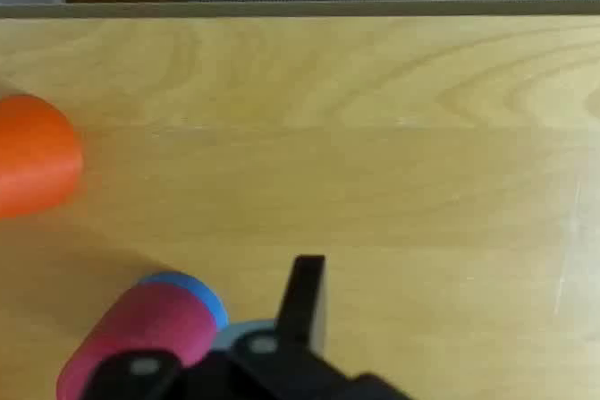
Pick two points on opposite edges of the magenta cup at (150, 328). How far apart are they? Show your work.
True size ~ 10.9 cm
Edge pixels: (61, 369), (218, 298)
Size in the image = sqrt((218 - 61)**2 + (369 - 298)**2) = 172 px
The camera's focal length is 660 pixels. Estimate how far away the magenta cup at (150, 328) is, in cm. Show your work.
Distance = focal length * true size / size in the image = 660 * 10.9 / 172 = 41.8 cm
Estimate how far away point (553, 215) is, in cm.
41.8
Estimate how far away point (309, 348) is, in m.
0.114
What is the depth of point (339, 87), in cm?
40.7
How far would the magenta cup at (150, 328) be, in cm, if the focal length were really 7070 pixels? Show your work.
Distance = focal length * true size / size in the image = 7070 * 10.9 / 172 = 448.0 cm
